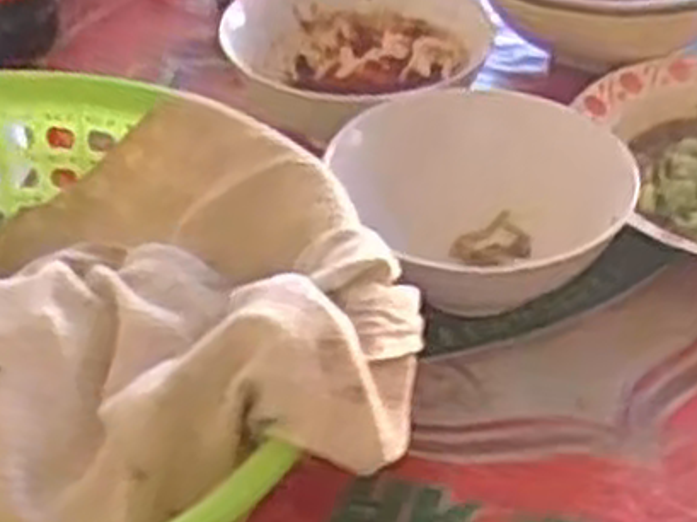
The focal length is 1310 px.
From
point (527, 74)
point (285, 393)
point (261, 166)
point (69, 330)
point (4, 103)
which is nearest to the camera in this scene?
point (285, 393)

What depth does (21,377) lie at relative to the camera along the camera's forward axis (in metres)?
0.49

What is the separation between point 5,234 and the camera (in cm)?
66.0

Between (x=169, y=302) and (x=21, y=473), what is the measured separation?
99 millimetres

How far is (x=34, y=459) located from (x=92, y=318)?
0.221 ft

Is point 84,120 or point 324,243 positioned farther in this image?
point 84,120

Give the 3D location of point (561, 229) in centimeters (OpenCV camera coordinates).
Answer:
(11.4, -1.7, 69.8)

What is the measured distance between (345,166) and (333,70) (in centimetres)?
19.4

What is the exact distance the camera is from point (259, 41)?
77.7 cm

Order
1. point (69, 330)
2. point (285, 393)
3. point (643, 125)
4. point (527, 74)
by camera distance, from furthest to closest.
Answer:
point (527, 74) > point (643, 125) > point (69, 330) > point (285, 393)

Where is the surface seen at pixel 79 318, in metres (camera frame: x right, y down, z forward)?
(-0.103, 0.022, 0.517)

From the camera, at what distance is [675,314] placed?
65.3 centimetres

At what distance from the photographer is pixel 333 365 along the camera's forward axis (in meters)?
0.45

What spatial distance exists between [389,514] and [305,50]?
1.221ft

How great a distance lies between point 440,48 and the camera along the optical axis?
80.6 cm

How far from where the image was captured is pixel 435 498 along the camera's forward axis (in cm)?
56.5

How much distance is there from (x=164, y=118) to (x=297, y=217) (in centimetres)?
10.7

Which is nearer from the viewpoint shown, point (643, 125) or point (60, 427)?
point (60, 427)

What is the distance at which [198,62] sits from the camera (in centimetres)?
88.0

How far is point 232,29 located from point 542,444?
0.32 meters

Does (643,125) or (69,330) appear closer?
(69,330)

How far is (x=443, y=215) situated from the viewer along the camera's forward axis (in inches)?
27.29

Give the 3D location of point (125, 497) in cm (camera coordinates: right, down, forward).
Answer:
(-7.8, 8.3, 46.2)
